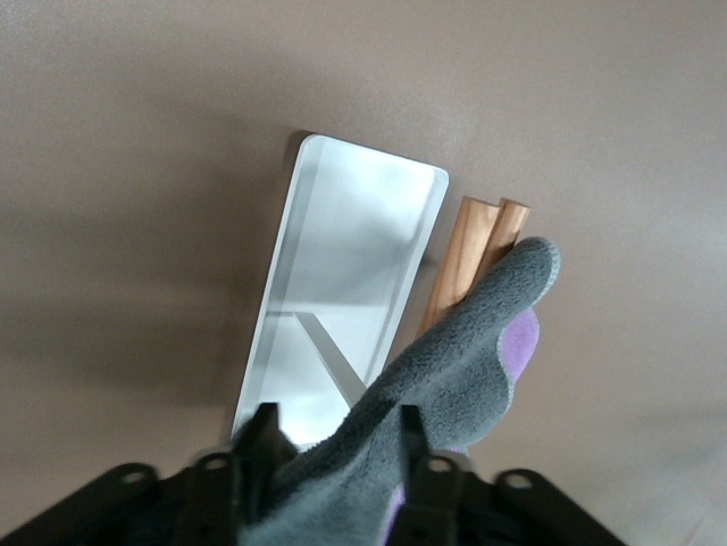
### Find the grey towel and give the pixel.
column 454, row 377

